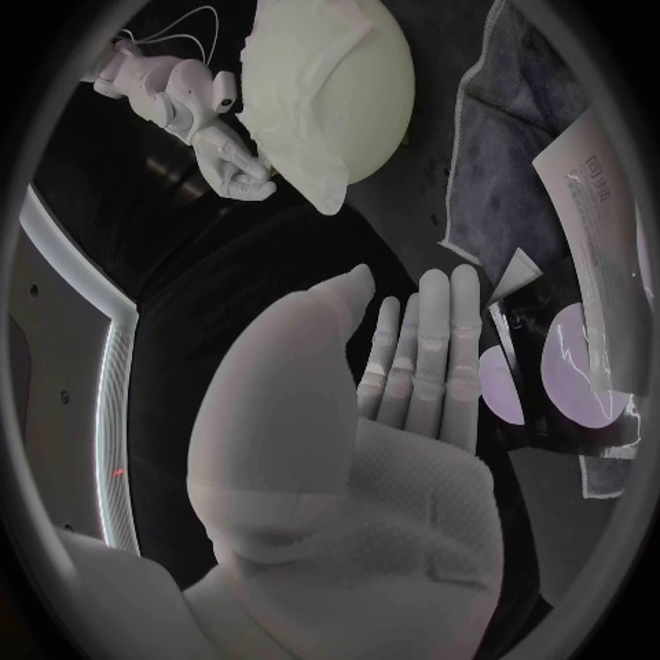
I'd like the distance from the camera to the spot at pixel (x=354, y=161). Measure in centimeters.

about 12.9 cm

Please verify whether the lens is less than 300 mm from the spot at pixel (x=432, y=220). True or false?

true

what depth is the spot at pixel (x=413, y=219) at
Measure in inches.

about 9.5 in

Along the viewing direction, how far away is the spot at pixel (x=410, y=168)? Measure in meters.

about 0.196 m

